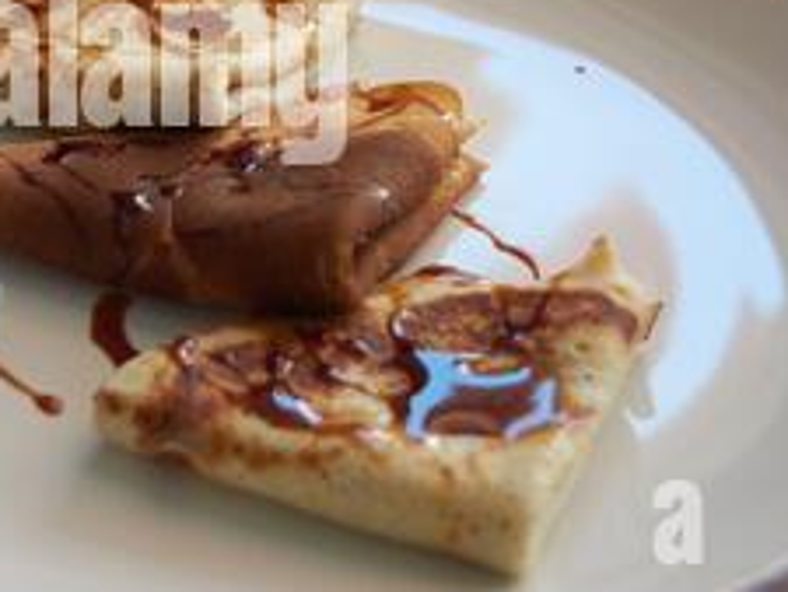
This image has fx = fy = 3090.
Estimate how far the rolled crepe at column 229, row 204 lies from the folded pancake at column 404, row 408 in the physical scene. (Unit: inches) It's about 2.5in.
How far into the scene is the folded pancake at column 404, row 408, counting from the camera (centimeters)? I'd say 56.7cm.
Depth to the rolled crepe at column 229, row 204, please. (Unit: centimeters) Roughly 60.8cm.
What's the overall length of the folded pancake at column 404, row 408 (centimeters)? Somewhere around 9.6cm.
